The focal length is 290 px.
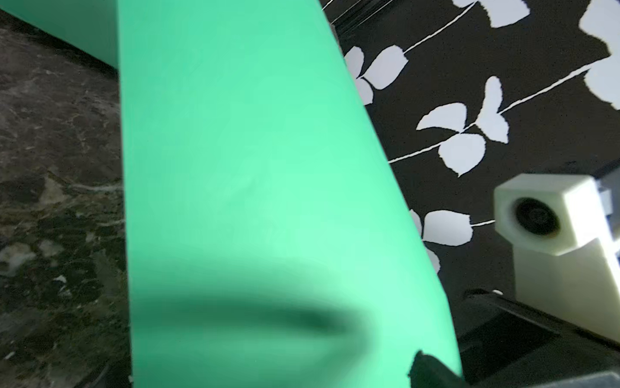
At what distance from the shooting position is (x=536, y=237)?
15.4 centimetres

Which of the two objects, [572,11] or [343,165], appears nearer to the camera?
[343,165]

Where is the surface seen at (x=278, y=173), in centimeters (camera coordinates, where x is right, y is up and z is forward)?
(-1.0, 0.6, 8.6)

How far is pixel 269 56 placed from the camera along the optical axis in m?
0.091

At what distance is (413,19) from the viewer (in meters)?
0.681

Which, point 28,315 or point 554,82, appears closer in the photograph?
point 28,315

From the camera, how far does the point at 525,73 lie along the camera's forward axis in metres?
0.594

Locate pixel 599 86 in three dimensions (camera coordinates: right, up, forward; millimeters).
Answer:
(452, 158, 550)

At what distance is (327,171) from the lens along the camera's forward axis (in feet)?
0.315

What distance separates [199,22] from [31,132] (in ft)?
0.446

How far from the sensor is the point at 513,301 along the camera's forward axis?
0.170m

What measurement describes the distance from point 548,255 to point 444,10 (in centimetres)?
64.0

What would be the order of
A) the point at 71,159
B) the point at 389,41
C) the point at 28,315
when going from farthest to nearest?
the point at 389,41 > the point at 71,159 > the point at 28,315

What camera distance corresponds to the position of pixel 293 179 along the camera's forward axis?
0.289ft

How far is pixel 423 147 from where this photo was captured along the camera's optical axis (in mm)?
680

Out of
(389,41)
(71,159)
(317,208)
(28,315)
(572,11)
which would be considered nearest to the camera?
(317,208)

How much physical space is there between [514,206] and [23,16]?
11.38 inches

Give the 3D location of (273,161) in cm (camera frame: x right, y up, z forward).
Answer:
(-1.1, 0.9, 8.5)

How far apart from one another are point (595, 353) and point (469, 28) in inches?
25.44

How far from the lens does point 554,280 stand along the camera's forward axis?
156 mm

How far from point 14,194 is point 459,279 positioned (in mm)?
714

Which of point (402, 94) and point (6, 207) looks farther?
point (402, 94)

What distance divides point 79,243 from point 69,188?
1.20 inches
